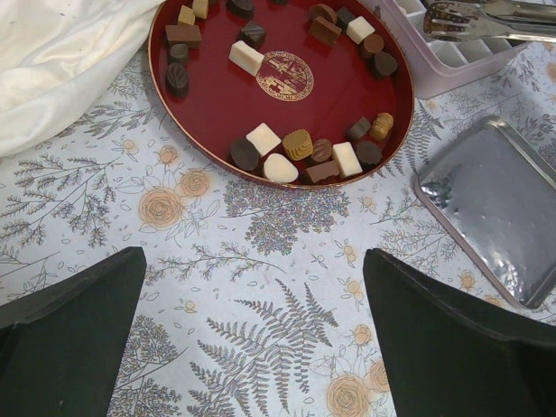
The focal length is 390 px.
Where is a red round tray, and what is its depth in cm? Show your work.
Position in the image: (227, 105)
Edge pixels: (155, 85), (412, 85)
Size in pixels = 412 - 155 = 257 px
Physical size ≈ 29.4 cm
Depth = focal length · physical size / size in pixels = 390 · 29.4 / 257 = 44.6 cm
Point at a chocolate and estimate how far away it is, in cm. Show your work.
Position in the image: (177, 76)
Edge pixels: (177, 63), (177, 97)
Size in pixels = 97 - 63 = 34 px
Physical size ≈ 3.5 cm
Depth = focal length · physical size / size in pixels = 390 · 3.5 / 34 = 40.1 cm
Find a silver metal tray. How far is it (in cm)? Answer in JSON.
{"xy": [506, 207], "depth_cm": 45.1}
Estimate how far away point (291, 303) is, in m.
0.35
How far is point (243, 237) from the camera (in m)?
0.36
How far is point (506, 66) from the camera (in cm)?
55.1
